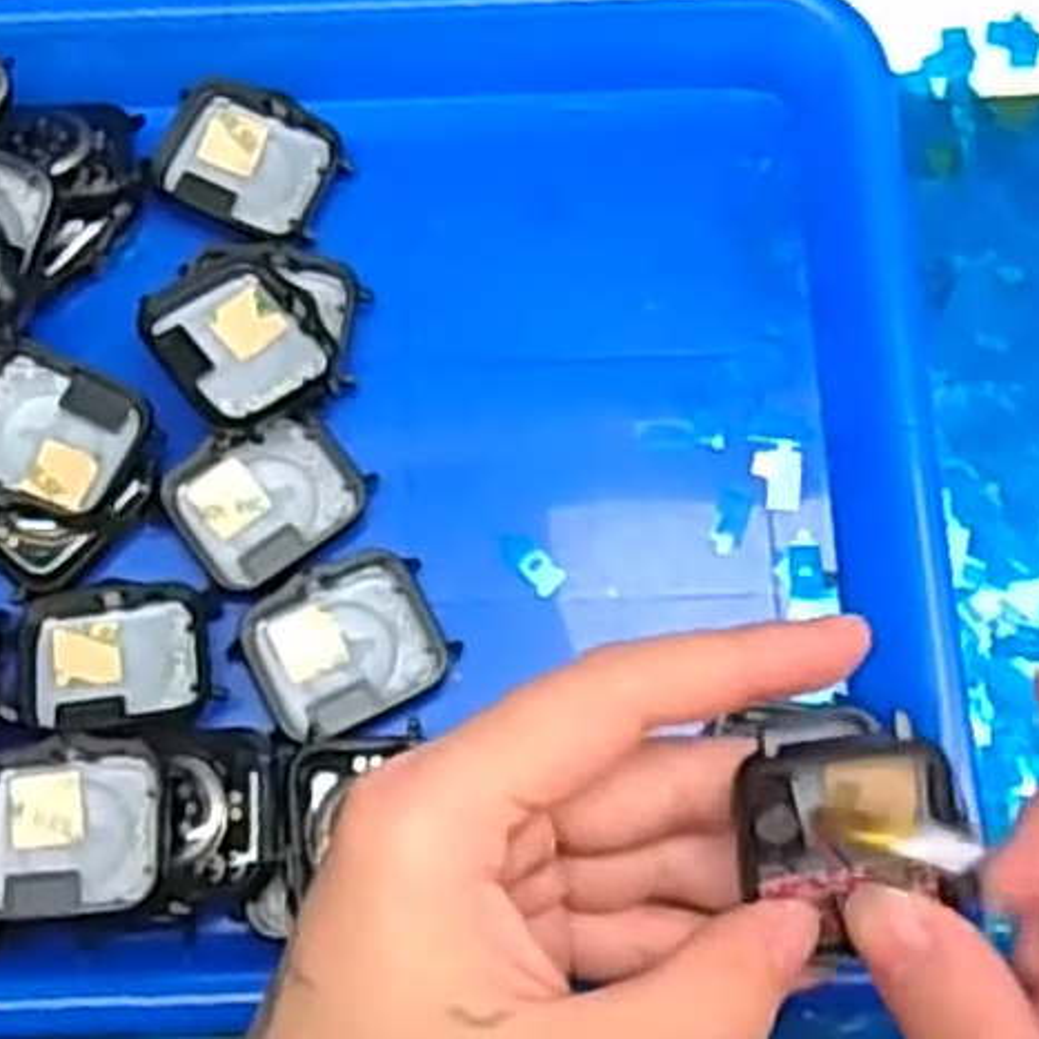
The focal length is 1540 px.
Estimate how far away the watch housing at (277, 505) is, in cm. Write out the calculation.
Edge pixels: (187, 548), (336, 442)
True span ≈ 4.4 cm
Apparent span = √((336 − 187)² + (548 − 442)²) = 183 px
Depth = focal length × true span ÷ apparent span = 1540 × 4.4 ÷ 183 = 37.0 cm
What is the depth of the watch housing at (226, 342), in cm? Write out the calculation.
Edge pixels: (198, 266), (277, 413)
True span ≈ 4.1 cm
Apparent span = √((277 − 198)² + (413 − 266)²) = 167 px
Depth = focal length × true span ÷ apparent span = 1540 × 4.1 ÷ 167 = 37.8 cm
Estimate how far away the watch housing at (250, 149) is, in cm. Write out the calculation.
Edge pixels: (172, 120), (325, 196)
True span ≈ 4.4 cm
Apparent span = √((325 − 172)² + (196 − 120)²) = 171 px
Depth = focal length × true span ÷ apparent span = 1540 × 4.4 ÷ 171 = 39.6 cm
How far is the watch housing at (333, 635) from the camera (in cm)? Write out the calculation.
Edge pixels: (257, 687), (427, 601)
True span ≈ 4.5 cm
Apparent span = √((427 − 257)² + (687 − 601)²) = 191 px
Depth = focal length × true span ÷ apparent span = 1540 × 4.5 ÷ 191 = 36.3 cm
